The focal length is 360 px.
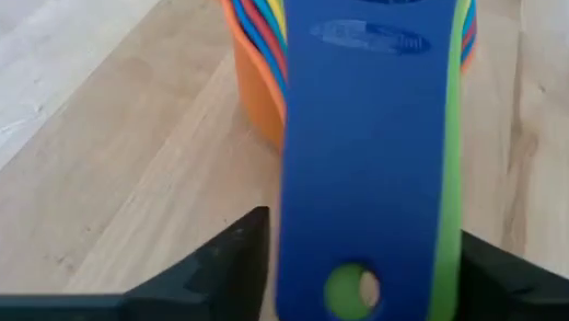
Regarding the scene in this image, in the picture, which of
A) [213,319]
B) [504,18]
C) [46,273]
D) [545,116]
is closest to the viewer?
[213,319]

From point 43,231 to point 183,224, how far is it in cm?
4.7

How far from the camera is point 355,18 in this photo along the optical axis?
87mm

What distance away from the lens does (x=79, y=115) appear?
5.92 inches

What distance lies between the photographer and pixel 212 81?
0.165 meters

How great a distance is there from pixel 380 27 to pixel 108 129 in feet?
0.380

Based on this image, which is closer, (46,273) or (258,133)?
(46,273)

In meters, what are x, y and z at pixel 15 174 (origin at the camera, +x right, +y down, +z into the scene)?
(-0.100, 0.005, 0.136)

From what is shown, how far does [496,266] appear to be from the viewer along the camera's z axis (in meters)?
0.065

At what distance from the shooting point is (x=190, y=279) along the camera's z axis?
6.4 centimetres

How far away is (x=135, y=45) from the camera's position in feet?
0.565

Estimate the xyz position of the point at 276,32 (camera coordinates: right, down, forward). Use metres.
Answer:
(-0.002, -0.034, 0.096)

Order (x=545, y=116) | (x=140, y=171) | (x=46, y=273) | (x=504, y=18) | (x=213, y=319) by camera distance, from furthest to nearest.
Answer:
(x=504, y=18) > (x=545, y=116) > (x=140, y=171) > (x=46, y=273) > (x=213, y=319)

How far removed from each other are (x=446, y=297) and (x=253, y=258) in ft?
0.141

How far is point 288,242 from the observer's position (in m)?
0.072

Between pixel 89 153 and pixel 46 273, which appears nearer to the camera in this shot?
pixel 46 273

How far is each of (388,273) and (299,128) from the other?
0.035 metres

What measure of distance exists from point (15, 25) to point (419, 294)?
0.206m

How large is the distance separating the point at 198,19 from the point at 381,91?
138 mm

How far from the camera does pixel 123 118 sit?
15.1cm

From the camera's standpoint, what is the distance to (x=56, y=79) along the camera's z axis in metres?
0.158

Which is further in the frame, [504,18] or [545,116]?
[504,18]

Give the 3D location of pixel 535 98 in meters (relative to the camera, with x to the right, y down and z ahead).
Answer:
(0.131, -0.032, 0.178)
